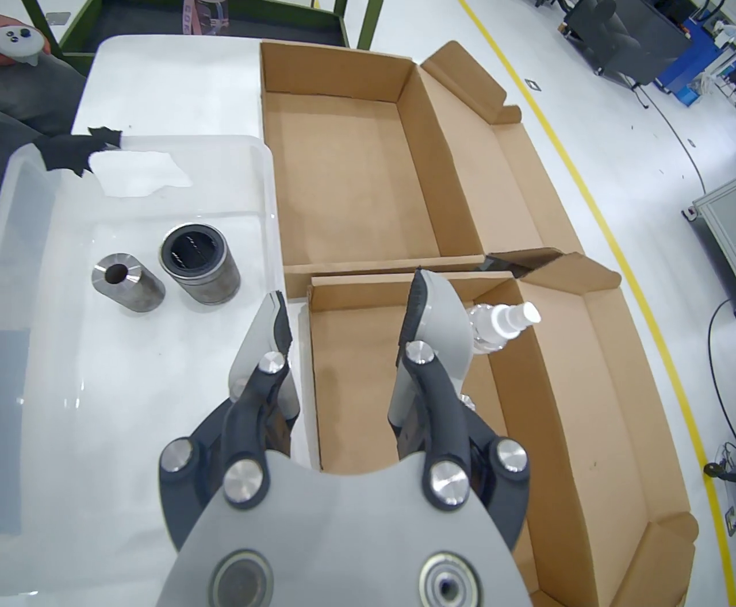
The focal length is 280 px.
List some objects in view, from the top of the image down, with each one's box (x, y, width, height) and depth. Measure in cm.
1. clear plastic bottle: [182, 0, 47, 35], 61.1 cm
2. green metal cart: [22, 0, 361, 74], 60.9 cm
3. open cardboard box: [261, 41, 320, 256], 38.7 cm
4. black tape: [33, 128, 88, 48], 20.3 cm
5. metal cylinder: [159, 224, 81, 81], 24.6 cm
6. metal cylinder: [91, 253, 74, 60], 22.8 cm
7. open cardboard box: [309, 253, 388, 354], 23.5 cm
8. clear plastic bottle: [467, 302, 74, 52], 20.1 cm

